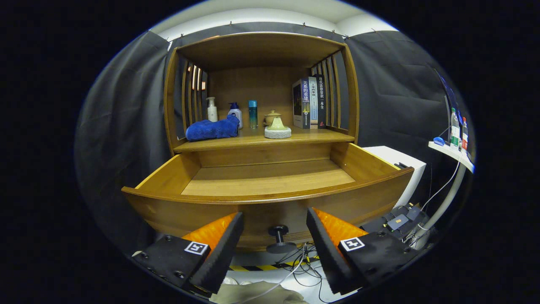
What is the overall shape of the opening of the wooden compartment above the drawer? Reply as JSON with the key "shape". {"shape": "rectangular"}
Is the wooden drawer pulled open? Yes, it is open.
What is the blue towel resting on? The blue towel is resting on the wooden shelf above the drawer.
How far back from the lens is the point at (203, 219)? The camera is 0.141 meters from the point at (203, 219).
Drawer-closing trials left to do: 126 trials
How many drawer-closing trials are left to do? 126 trials
